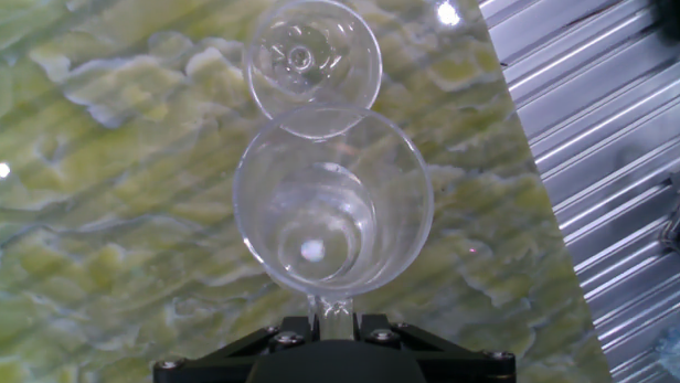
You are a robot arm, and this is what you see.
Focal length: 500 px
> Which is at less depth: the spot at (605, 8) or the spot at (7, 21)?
spot at (7, 21)
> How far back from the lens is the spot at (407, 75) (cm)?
42.0
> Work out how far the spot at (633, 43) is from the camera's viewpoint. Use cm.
46.6
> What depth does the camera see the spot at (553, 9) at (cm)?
43.4
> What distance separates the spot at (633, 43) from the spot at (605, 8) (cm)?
5.0
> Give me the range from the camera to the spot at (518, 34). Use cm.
43.7
